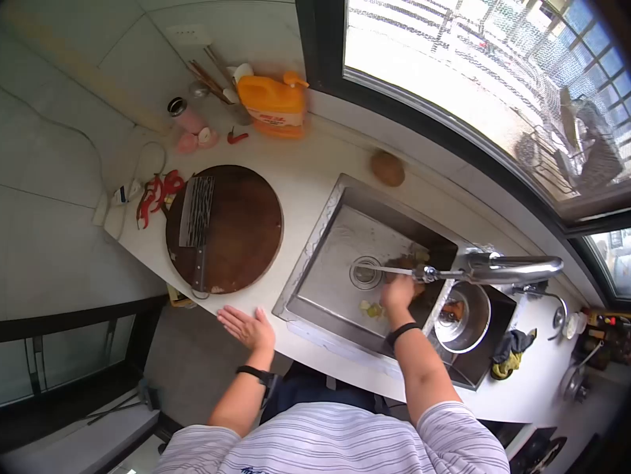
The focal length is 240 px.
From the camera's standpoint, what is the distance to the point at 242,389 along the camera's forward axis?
0.418 meters

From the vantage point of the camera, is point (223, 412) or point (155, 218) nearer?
point (223, 412)

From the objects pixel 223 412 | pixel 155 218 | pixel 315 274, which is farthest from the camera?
pixel 315 274

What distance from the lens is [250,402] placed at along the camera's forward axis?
0.404 metres

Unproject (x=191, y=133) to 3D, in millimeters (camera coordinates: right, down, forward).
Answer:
(-374, -319, 623)

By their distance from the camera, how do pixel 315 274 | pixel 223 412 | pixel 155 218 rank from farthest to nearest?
pixel 315 274 > pixel 155 218 > pixel 223 412

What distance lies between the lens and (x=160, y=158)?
63.6 cm

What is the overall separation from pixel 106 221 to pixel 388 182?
3.009 feet

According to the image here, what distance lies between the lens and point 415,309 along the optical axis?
0.711 m

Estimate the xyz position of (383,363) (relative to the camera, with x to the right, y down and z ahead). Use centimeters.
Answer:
(19.4, 34.4, 58.4)

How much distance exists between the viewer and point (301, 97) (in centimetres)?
46.4

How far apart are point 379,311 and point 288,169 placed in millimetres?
550

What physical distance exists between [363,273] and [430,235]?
0.270 meters

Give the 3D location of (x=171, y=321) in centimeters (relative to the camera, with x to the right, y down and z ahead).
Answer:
(-91.9, 55.7, 131.0)

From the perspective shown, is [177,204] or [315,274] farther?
[315,274]

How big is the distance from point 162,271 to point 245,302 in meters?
0.281

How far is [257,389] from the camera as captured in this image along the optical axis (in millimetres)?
440

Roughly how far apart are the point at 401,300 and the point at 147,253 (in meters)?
0.748

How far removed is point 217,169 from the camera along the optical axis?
61.1cm

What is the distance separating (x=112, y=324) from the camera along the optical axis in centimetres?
102.2

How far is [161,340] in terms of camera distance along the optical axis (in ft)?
4.277

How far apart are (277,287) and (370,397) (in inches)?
15.74
